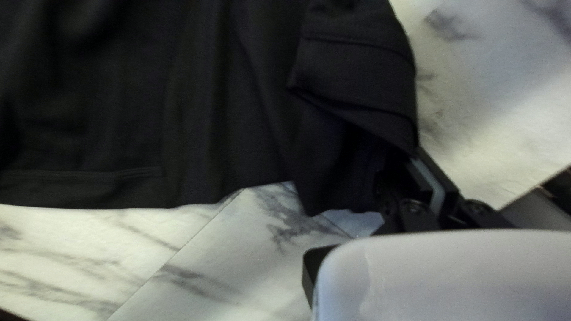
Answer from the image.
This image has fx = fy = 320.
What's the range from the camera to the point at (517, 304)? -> 6.0 centimetres.
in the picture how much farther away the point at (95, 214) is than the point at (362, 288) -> 17.7 centimetres.
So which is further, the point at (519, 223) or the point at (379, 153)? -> The point at (519, 223).
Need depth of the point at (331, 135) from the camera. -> 19.1 centimetres.
